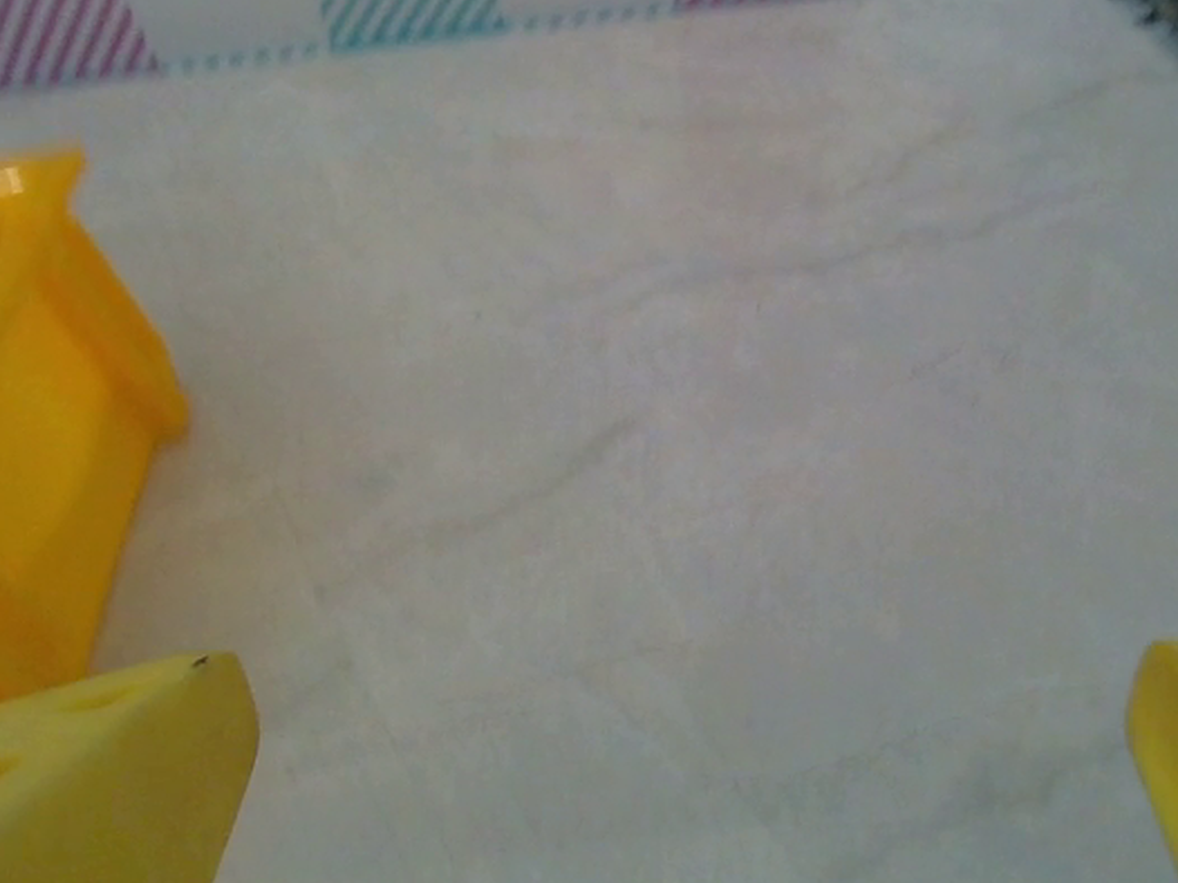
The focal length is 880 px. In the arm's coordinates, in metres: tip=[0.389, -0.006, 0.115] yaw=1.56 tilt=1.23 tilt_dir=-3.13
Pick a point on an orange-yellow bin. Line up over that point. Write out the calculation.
Orange-yellow bin: at (75, 397)
Where the gripper would land: below the image
Offset right in the image ≈ -0.151 m
Offset up in the image ≈ 0.101 m
Image right, in the arm's axes = (cos(yaw), sin(yaw)) = (cos(1.56), sin(1.56)) = (0.011, 1.000)
Image up, in the arm's axes = (-sin(yaw), cos(yaw)) = (-1.000, 0.011)
Move = offset right · image right + offset up · image up = -0.151 · (0.011, 1.000) + 0.101 · (-1.000, 0.011) = (-0.103, -0.150) m
New position = tip + move = (0.389, -0.006) + (-0.103, -0.150) = (0.286, -0.156) m
Length of the move = √((-0.103)² + (-0.150)²) = 0.182 m
Lined up already (within 0.02 m)? 0.182 ≥ 0.02, so no
